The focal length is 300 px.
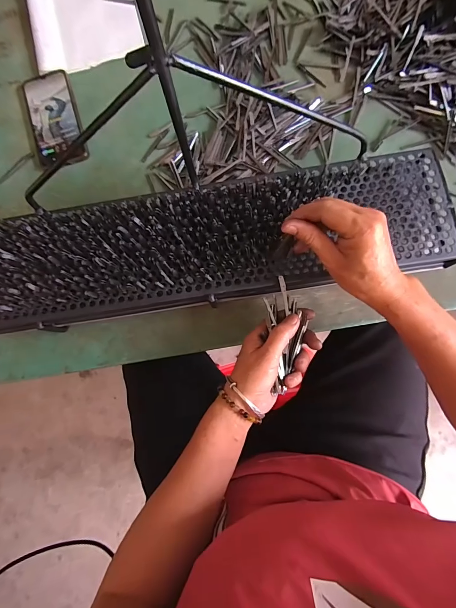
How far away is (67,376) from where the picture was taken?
0.986m

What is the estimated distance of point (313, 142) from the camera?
447 millimetres

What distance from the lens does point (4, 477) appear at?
100.5cm

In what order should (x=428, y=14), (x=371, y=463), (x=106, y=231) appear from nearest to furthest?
1. (x=106, y=231)
2. (x=371, y=463)
3. (x=428, y=14)

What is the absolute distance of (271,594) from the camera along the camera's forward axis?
19.1 cm

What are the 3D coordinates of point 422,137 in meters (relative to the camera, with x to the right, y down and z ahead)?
(0.285, -0.245, 0.440)

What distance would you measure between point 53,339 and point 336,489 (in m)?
0.413

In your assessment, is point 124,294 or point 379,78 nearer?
point 124,294

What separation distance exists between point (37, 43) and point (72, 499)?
120.9 centimetres

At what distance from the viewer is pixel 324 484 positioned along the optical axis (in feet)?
1.062

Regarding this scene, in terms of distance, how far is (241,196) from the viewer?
1.158ft

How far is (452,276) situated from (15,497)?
1.366m

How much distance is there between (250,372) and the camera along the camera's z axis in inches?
12.29

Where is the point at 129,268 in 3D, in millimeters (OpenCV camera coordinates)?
(-116, -42, 352)

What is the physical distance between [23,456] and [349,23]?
1.388 m

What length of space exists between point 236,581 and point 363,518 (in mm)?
107

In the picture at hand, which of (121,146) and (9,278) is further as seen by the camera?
(121,146)

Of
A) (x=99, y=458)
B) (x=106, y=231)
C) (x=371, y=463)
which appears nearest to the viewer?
(x=106, y=231)

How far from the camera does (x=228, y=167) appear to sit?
0.443 meters

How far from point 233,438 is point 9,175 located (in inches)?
20.09

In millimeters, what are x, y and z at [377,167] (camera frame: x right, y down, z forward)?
(184, -168, 369)

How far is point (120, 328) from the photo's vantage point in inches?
16.72

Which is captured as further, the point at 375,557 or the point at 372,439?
the point at 372,439
